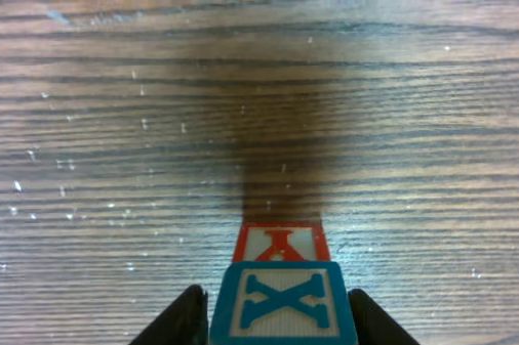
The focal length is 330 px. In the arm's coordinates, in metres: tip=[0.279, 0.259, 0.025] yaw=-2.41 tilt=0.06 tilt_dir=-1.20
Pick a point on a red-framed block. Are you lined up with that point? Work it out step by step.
Red-framed block: pixel (270, 241)
Where the gripper would land: (282, 243)
Error right in the picture ≈ -0.004 m
Error up in the picture ≈ 0.009 m
Picture right, in the arm's axes = (cos(yaw), sin(yaw)) = (cos(-2.41), sin(-2.41)) = (-0.744, -0.668)
Picture up, in the arm's axes = (-sin(yaw), cos(yaw)) = (0.668, -0.744)
Move = error right × picture right + error up × picture up = -0.004 × (-0.744, -0.668) + 0.009 × (0.668, -0.744) = (0.009, -0.004) m
New position = tip + move = (0.279, 0.259) + (0.009, -0.004) = (0.288, 0.255) m
Distance to move = √(0.009² + (-0.004)²) = 0.010 m
Lined up (within 0.02 m)? 0.010 < 0.02, so yes
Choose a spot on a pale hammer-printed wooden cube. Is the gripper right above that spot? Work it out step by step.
Pale hammer-printed wooden cube: pixel (283, 318)
Where the gripper would land: (282, 243)
Error right in the picture ≈ 0.000 m
Error up in the picture ≈ 0.015 m (measured in the arm's xy plane; from this camera angle, the point appears below the landing spot)
Picture right, in the arm's axes = (cos(yaw), sin(yaw)) = (cos(-2.41), sin(-2.41)) = (-0.744, -0.668)
Picture up, in the arm's axes = (-sin(yaw), cos(yaw)) = (0.668, -0.744)
Move = error right × picture right + error up × picture up = 0.000 × (-0.744, -0.668) + 0.015 × (0.668, -0.744) = (0.010, -0.011) m
New position = tip + move = (0.279, 0.259) + (0.010, -0.011) = (0.289, 0.248) m
Distance to move = √(0.010² + (-0.011)²) = 0.015 m
Lined up (within 0.02 m)? 0.015 < 0.02, so yes
